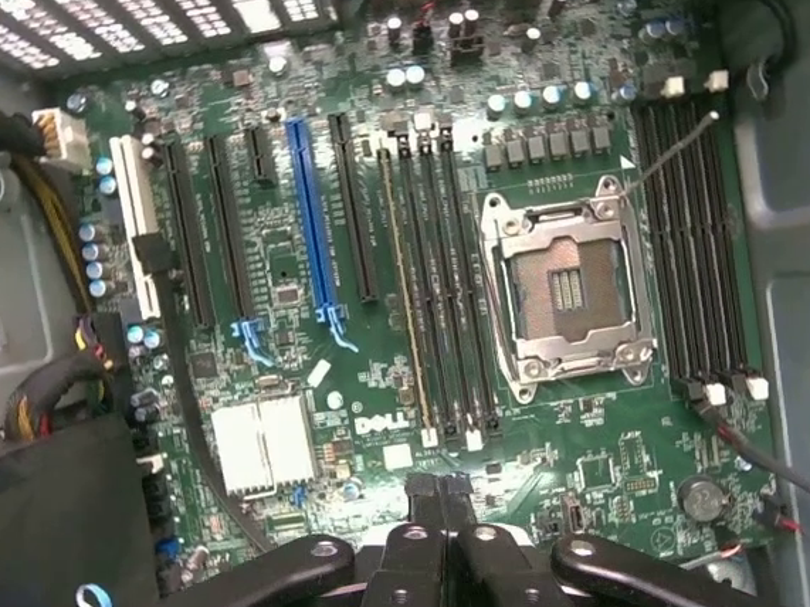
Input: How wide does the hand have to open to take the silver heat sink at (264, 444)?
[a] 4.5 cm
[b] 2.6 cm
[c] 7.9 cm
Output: a
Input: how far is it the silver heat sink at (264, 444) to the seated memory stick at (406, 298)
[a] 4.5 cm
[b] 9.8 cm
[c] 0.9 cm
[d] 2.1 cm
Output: b
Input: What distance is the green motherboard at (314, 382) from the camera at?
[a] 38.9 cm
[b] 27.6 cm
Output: b
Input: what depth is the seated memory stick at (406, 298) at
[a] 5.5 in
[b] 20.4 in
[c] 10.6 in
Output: c
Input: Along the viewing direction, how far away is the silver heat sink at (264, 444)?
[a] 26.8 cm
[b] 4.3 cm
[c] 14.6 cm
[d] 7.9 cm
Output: a
